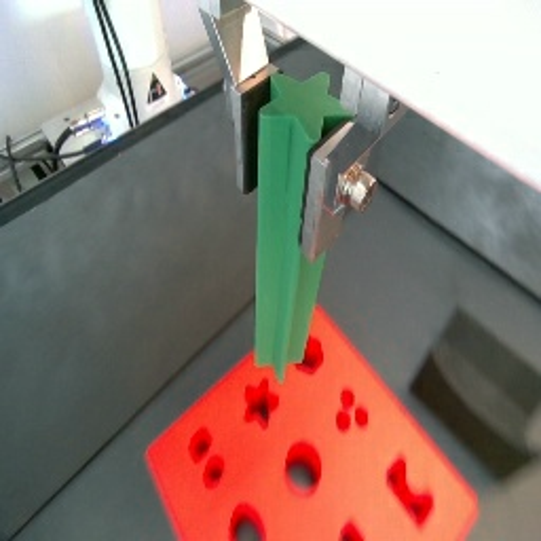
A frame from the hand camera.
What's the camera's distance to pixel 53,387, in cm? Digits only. 35.3
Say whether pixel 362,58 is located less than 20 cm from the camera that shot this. Yep
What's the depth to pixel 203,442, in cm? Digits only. 35.3
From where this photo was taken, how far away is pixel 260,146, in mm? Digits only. 135
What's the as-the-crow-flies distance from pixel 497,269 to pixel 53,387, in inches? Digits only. 23.9
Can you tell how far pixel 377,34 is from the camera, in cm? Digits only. 7.8
